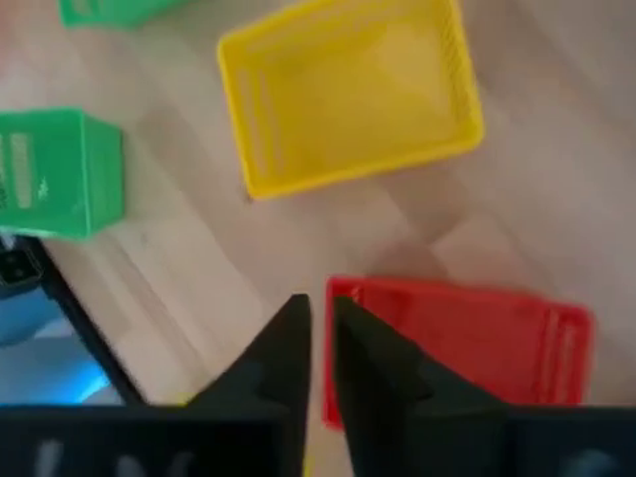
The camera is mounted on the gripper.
> Ignoring the half of the frame that the part of the red basket near <512, 338> is in, which half remains to look at, right or left?
left
> Which side edge of the image is the red basket near <512, 338> close to, left or right?
right
